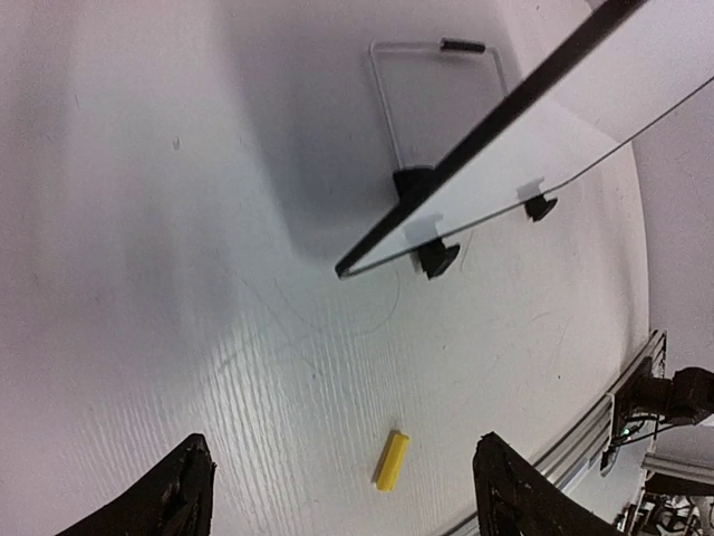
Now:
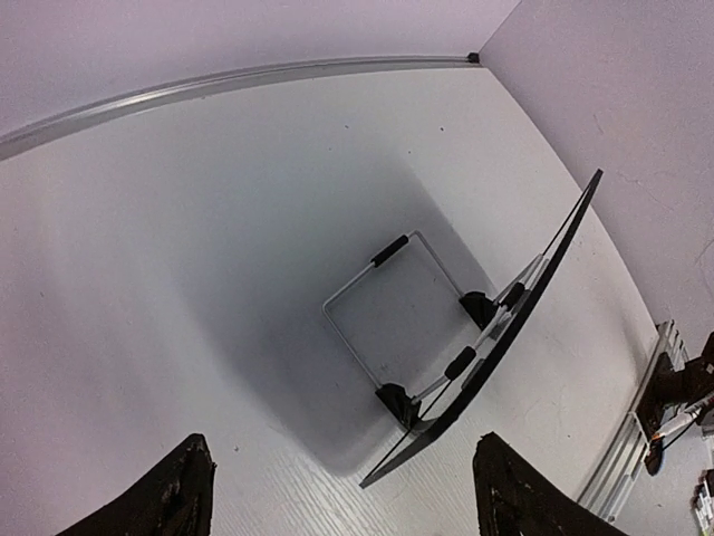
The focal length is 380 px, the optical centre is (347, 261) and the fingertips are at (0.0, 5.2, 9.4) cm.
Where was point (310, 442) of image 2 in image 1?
[283, 186]
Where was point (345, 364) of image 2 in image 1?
[370, 118]
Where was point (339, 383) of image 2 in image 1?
[354, 134]
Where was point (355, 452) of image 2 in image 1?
[337, 238]
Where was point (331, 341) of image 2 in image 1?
[366, 85]
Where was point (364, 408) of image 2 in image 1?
[371, 183]
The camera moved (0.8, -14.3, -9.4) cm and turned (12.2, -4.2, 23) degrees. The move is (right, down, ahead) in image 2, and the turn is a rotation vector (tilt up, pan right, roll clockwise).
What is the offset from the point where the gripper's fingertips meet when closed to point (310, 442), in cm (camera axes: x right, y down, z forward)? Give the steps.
Match in image 1: (283, 186)
Lens distortion: too large to triangulate
Depth by eye ≈ 31.0 cm
Right of the camera ≈ -3.3 cm
Down from the camera ≈ 16.1 cm
Offset = (right, down, depth) − fingertips = (-3.3, 16.1, 31.0) − (0.0, 5.2, 9.4) = (-3.3, 10.9, 21.6) cm
Between the fingers? no
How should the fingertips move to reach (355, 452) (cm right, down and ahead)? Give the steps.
Match in image 1: (337, 238)
Lens distortion: too large to triangulate
Depth by eye ≈ 31.9 cm
Right of the camera ≈ 0.7 cm
Down from the camera ≈ 17.6 cm
Offset = (right, down, depth) − fingertips = (0.7, 17.6, 31.9) − (0.0, 5.2, 9.4) = (0.7, 12.4, 22.5) cm
Between the fingers? no
